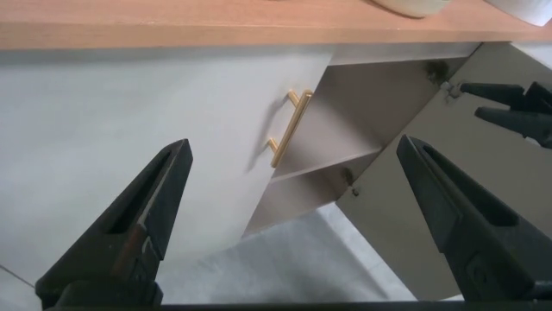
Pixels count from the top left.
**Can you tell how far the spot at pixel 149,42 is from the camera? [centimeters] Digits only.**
18.7

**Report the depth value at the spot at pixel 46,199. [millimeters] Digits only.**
268

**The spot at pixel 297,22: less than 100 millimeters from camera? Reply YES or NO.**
NO

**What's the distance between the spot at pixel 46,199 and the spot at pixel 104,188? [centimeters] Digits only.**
5.0

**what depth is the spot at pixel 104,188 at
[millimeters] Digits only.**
299

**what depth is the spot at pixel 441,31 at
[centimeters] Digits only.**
33.5

